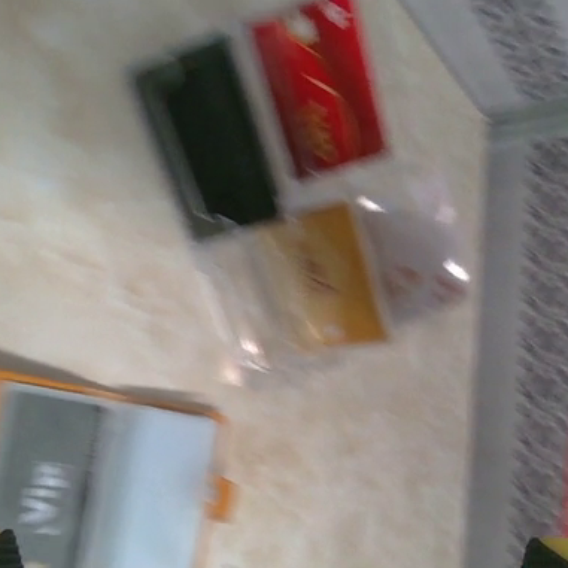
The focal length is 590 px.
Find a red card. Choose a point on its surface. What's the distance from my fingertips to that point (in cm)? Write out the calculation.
Where the fingertips would meet: pixel (270, 563), depth ≈ 9.4 cm
Red card: pixel (310, 46), depth ≈ 29.8 cm
Ahead = object depth - fingertip depth = 29.8 - 9.4 = 20.4 cm
Right of the fingertips ≈ 2.2 cm
Down from the fingertips ≈ -18.9 cm
Straight-line distance = √(ahead² + right² + down²) = √(20.4² + 2.2² + (-18.9)²) = 27.9 cm
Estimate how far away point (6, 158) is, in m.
0.25
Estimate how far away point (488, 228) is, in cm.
80.0
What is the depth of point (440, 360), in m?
0.64
